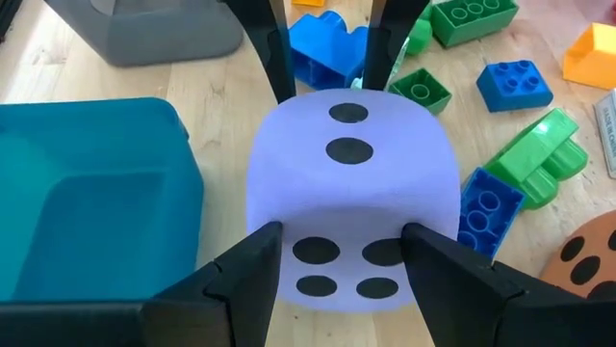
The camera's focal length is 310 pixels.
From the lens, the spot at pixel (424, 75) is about 0.227 meters away.
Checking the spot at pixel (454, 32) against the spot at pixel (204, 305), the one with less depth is the spot at pixel (204, 305).
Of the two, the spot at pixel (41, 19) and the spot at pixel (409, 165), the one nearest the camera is the spot at pixel (409, 165).
